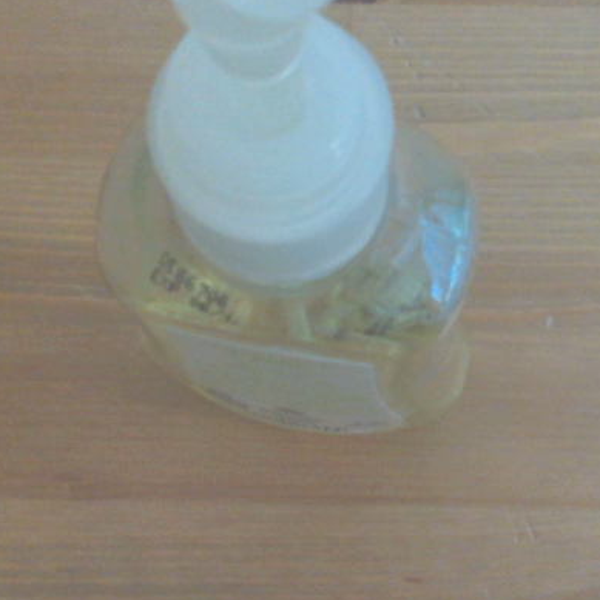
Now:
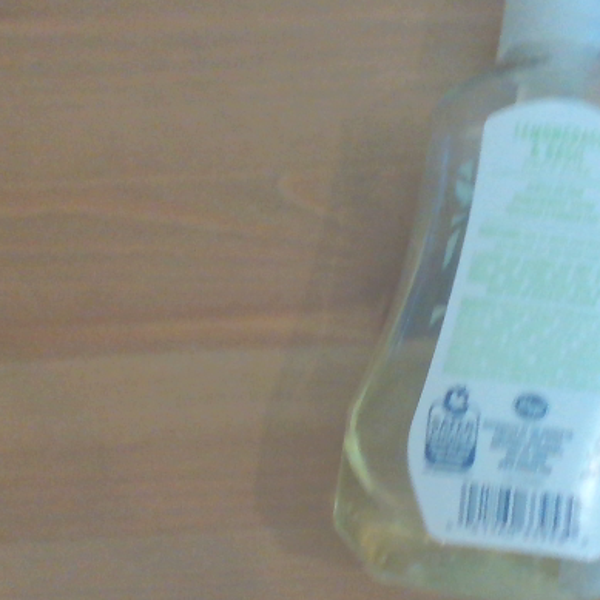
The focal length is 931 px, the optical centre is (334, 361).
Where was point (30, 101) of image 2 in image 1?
out of view
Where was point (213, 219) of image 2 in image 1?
out of view
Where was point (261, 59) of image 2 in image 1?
out of view
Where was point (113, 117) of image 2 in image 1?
out of view
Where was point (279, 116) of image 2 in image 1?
out of view
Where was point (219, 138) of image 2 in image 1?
out of view
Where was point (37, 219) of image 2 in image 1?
out of view
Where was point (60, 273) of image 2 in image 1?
out of view
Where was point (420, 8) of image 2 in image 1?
out of view
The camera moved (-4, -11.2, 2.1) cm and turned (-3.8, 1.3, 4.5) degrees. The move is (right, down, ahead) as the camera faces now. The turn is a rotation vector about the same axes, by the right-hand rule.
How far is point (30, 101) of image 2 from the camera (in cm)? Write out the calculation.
Same point in image 1: out of view, so can't triangulate
Depth ≈ 24.1 cm
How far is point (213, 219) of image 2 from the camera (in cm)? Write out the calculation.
Same point in image 1: out of view, so can't triangulate
Depth ≈ 23.8 cm
